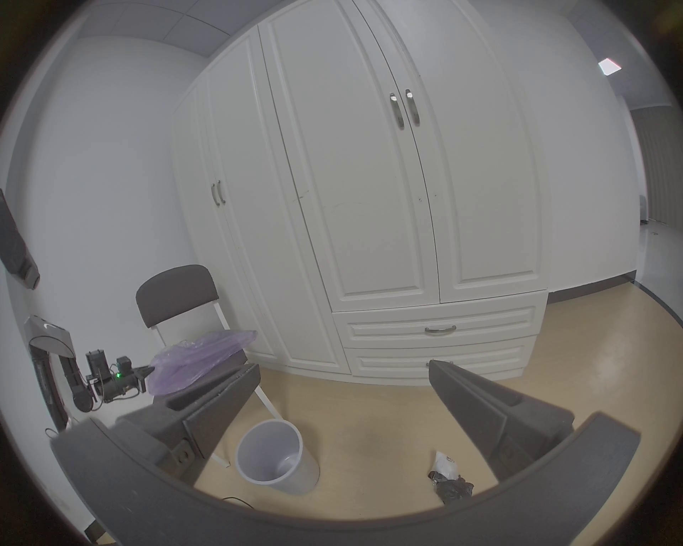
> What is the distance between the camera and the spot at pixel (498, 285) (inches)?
The camera is 18.6 inches from the spot at pixel (498, 285).
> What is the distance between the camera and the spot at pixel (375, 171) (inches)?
The camera is 19.1 inches from the spot at pixel (375, 171).
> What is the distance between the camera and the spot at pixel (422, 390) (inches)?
The camera is 27.8 inches from the spot at pixel (422, 390).
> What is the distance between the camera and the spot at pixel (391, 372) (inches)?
The camera is 29.0 inches from the spot at pixel (391, 372).
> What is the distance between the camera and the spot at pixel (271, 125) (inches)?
The camera is 20.3 inches from the spot at pixel (271, 125).
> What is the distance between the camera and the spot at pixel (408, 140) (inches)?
The camera is 16.7 inches from the spot at pixel (408, 140).
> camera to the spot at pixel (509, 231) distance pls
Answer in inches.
It's 16.2 inches away.
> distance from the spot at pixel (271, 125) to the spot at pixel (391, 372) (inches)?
Around 42.7 inches, point to point.
